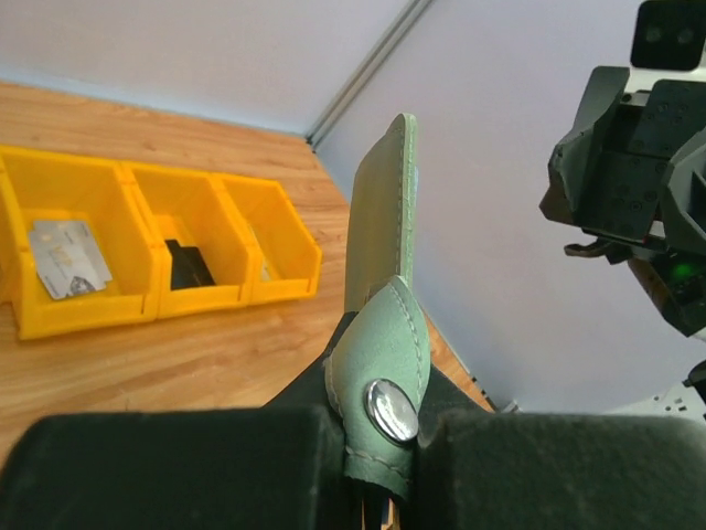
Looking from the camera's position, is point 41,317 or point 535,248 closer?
point 41,317

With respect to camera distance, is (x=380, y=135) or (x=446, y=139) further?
(x=380, y=135)

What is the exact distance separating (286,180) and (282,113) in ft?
0.604

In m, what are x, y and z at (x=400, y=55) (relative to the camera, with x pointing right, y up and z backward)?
(0.101, 0.435, -0.988)

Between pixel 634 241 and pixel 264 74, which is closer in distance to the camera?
pixel 634 241

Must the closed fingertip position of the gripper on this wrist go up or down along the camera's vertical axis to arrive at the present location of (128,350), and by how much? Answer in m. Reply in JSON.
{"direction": "down", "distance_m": 0.067}

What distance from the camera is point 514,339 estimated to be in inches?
35.65

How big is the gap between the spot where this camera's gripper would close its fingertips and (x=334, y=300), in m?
0.622

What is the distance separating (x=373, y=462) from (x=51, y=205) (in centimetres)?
58.2

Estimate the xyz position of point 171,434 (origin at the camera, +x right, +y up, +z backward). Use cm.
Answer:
(-1.2, -1.2, -3.4)

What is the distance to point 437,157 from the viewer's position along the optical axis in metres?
0.962

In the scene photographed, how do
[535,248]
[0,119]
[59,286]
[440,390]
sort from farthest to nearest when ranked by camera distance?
[535,248] > [0,119] > [59,286] > [440,390]

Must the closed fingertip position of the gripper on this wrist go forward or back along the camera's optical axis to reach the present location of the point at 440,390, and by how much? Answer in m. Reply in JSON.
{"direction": "back", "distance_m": 0.060}

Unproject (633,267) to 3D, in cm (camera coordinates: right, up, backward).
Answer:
(24.0, -0.2, -39.0)

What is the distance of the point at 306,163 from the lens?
0.997m

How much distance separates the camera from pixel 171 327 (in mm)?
547

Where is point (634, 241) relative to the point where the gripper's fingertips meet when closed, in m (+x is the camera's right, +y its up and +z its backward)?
(0.152, 0.034, -0.113)

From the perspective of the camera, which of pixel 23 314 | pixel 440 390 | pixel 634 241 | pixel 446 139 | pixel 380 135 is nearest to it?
pixel 440 390

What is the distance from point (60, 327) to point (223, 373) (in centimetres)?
17.4

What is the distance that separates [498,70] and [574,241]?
348mm

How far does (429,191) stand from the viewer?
98.0cm

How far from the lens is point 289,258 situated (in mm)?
705

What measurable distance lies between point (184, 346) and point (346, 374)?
499mm

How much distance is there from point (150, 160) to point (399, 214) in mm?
680

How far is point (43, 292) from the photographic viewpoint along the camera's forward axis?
1.569 ft

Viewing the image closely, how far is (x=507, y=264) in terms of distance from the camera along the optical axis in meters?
0.897

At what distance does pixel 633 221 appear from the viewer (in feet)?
0.857
